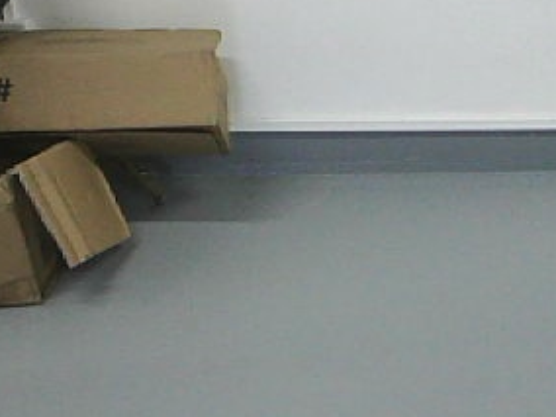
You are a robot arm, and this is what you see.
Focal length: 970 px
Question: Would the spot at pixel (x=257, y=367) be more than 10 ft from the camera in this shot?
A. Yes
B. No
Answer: B

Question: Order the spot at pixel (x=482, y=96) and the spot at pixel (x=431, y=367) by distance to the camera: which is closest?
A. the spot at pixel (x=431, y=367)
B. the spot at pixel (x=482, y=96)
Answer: A

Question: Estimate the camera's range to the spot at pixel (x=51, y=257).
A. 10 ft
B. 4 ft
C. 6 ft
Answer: C

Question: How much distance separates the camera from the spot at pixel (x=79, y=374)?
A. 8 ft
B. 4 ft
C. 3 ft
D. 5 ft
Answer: D

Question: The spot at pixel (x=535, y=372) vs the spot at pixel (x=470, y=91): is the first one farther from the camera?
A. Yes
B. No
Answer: B

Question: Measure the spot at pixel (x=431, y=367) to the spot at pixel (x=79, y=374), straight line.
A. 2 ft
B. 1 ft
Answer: A

